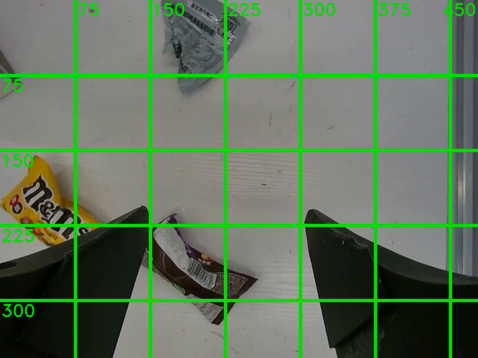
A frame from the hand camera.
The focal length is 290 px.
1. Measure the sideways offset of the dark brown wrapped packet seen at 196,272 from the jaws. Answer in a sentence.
The side-to-side move that centers the gripper on the dark brown wrapped packet seen at 196,272 is 33 millimeters to the left.
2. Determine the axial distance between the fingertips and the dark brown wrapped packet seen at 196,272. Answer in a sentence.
The dark brown wrapped packet seen at 196,272 lies ahead of the gripper tips, along the gripper axis, by 22 millimeters.
